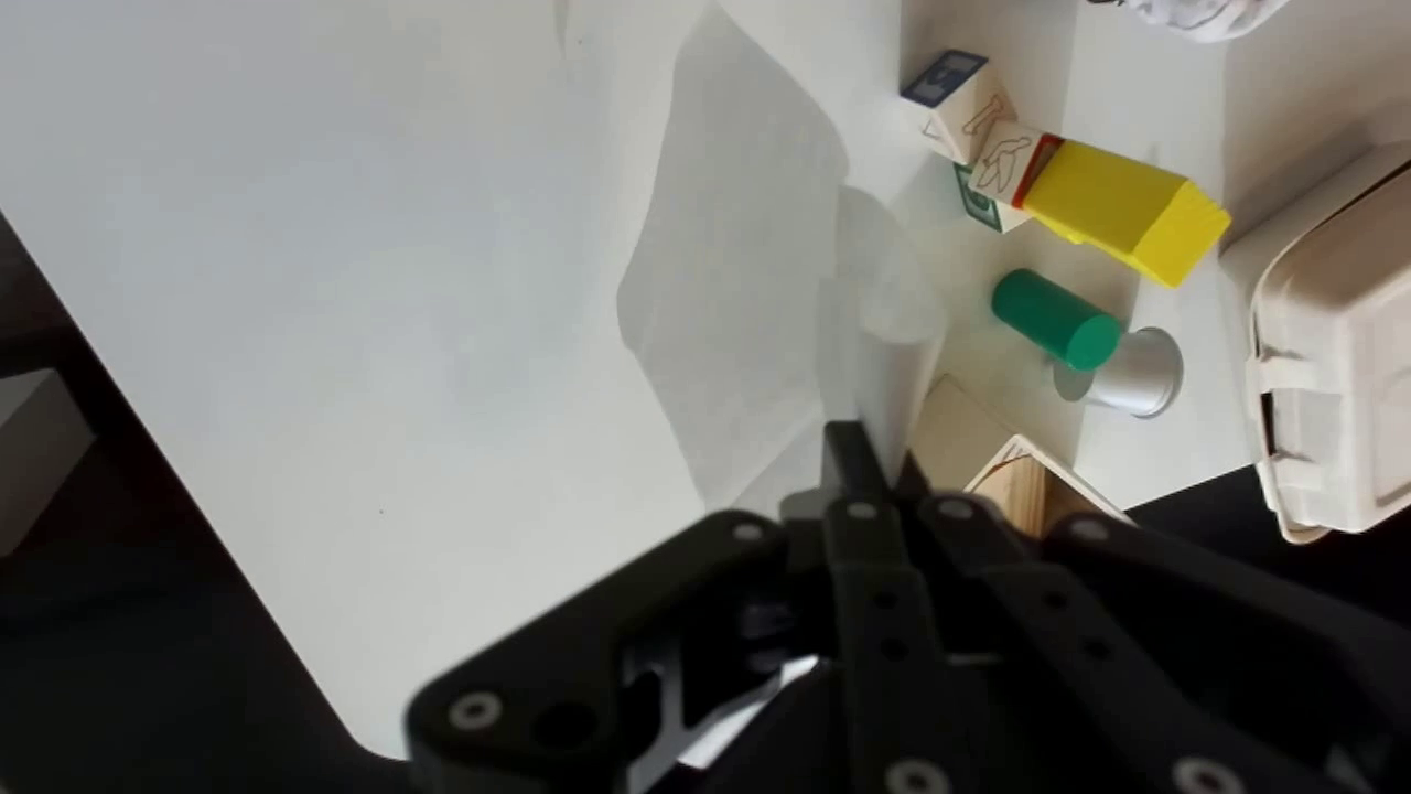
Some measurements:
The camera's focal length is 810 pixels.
Q1. With 12 o'clock as straight ahead, which is closer to the direction of the yellow block at (x=1113, y=208) for a viewer in front of the camera looking back at it: 3 o'clock or 9 o'clock?
A1. 9 o'clock

Q2. A crop window starts centred on the image; to move it farther from the green cylinder at (x=1046, y=314), should it slide left or right?
A2. left

Q3. If this photo were flipped upside down, would the silvery cup at (x=1142, y=374) appear below the yellow block at (x=1113, y=208)?
A3. no

